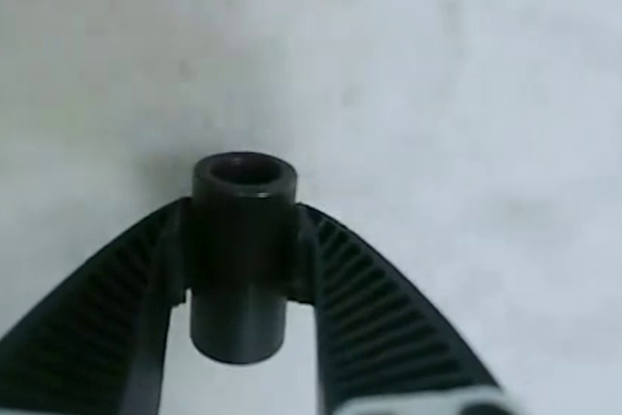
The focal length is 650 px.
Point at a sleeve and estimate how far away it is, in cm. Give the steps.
Location: (241, 261)
Endpoints: (233, 362), (248, 153)
Size in the image = √((248 - 233)² + (362 - 153)²) = 210 px
Real size ≈ 4.0 cm
Distance from the camera = focal length × real size / size in the image = 650 × 4.0 / 210 = 12.4 cm
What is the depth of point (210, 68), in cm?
12.9
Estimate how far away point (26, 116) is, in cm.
13.3
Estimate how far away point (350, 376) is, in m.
0.086
